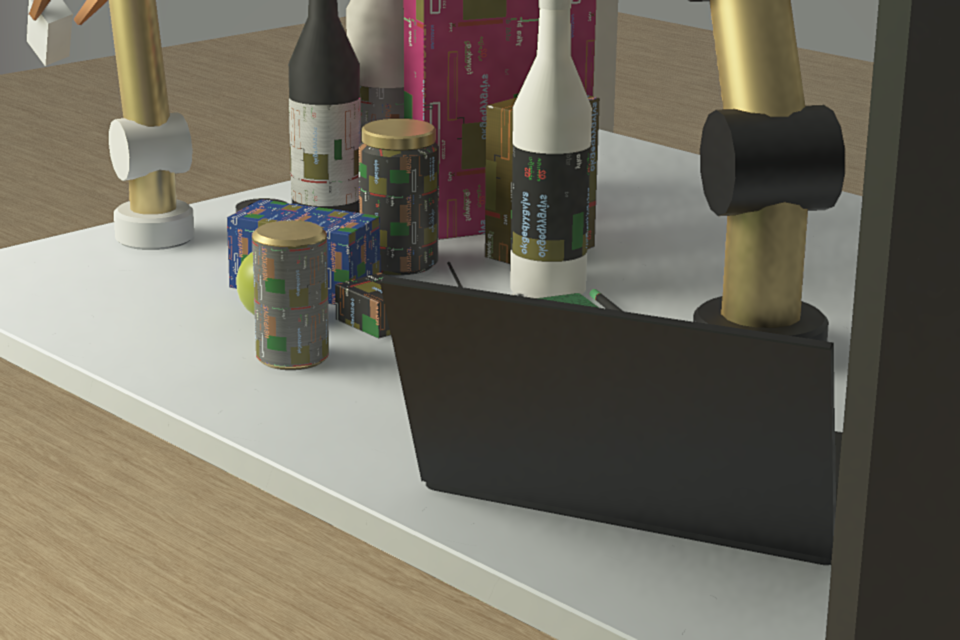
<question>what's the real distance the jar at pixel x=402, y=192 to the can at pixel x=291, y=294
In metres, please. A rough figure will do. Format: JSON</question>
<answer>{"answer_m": 0.3}</answer>
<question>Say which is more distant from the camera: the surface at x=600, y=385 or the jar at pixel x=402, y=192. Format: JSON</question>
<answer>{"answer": "jar at pixel x=402, y=192"}</answer>
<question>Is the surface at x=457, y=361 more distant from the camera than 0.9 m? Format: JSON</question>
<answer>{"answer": true}</answer>
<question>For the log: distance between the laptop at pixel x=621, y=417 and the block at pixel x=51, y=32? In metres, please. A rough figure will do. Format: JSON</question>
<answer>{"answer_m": 1.1}</answer>
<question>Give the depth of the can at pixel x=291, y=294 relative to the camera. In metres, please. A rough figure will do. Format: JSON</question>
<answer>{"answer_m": 1.7}</answer>
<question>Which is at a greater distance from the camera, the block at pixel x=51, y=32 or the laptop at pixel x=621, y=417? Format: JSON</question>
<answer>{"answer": "block"}</answer>
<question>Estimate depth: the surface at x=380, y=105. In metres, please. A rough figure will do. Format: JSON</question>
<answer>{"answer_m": 2.1}</answer>
